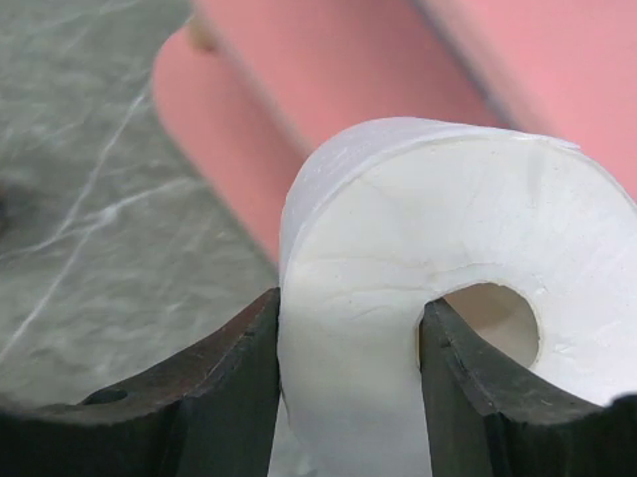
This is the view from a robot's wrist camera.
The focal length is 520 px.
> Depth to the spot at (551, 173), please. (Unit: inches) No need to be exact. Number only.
5
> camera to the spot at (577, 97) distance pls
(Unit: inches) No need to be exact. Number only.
9
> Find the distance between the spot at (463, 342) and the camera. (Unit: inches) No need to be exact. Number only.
4
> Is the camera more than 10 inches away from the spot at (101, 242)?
Yes
